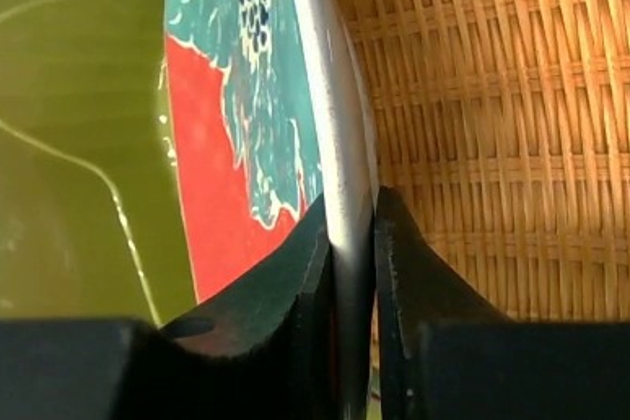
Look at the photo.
<question>If the wrist turned the camera away from the orange woven plate at x=546, y=116, would it be turning left or right?</question>
<answer>left</answer>
<question>I want a half-size crop that includes the part of the olive-green plastic bin at x=8, y=134. Which half do I discard, right or left?</question>
<answer>right</answer>
<question>Hit the olive-green plastic bin at x=8, y=134 sideways toward the farthest side edge of the frame. Which way is that, right or left?</question>
<answer>right</answer>
